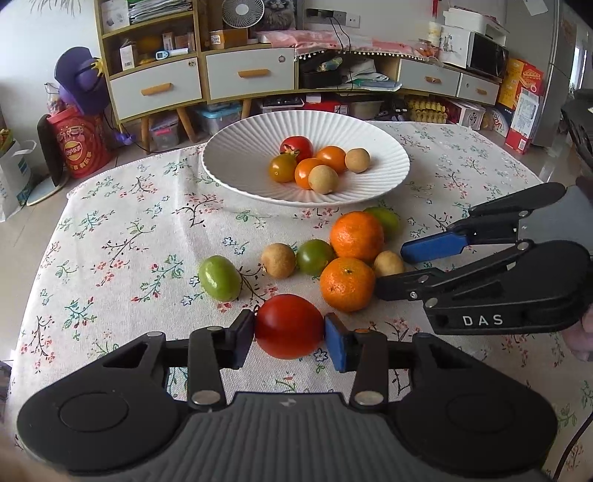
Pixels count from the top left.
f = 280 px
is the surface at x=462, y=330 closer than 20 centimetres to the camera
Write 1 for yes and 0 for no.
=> 1
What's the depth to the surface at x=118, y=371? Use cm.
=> 6.2 centimetres.
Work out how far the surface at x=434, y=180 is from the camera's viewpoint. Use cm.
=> 30.1 centimetres.
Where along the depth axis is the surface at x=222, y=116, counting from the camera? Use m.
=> 1.048 metres.
